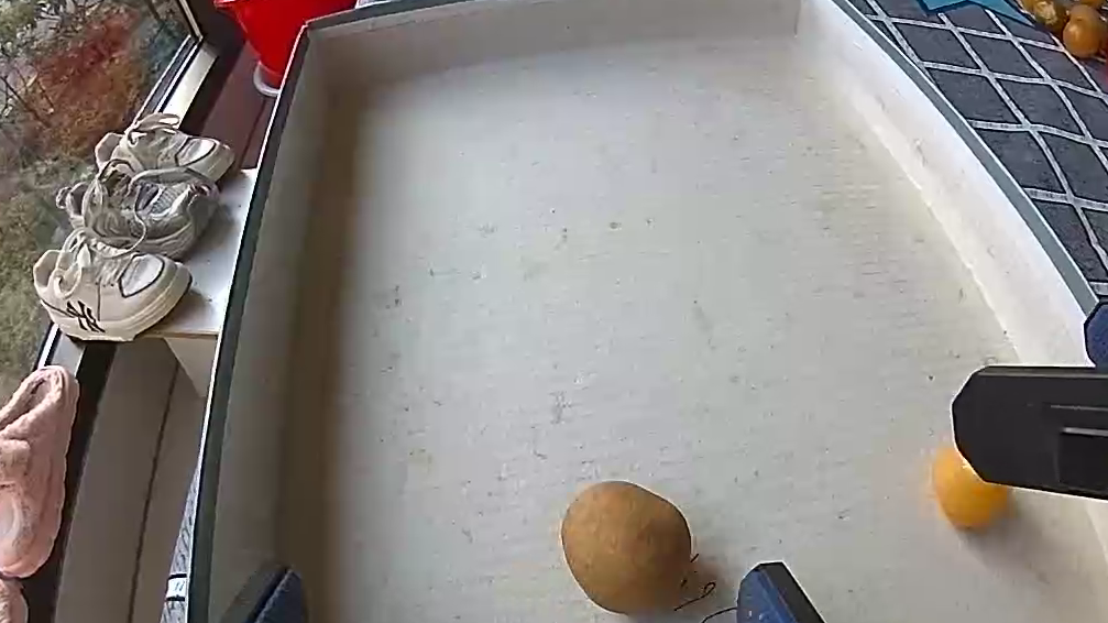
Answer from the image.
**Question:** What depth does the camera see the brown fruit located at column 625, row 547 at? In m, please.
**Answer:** 0.12 m

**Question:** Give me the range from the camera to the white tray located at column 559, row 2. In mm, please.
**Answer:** 238 mm

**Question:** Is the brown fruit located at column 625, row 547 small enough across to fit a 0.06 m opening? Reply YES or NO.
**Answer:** YES

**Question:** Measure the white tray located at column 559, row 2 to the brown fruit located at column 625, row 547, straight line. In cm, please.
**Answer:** 22 cm

